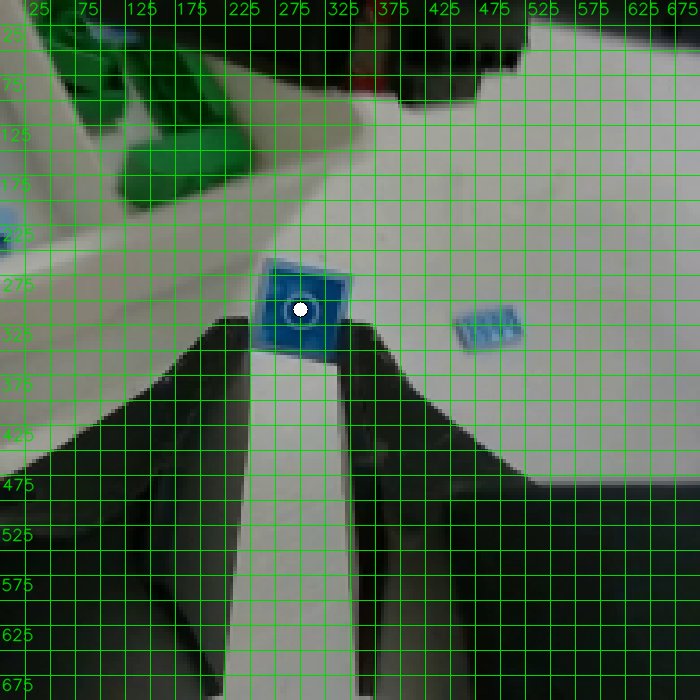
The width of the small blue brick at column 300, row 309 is 0.016 meters.
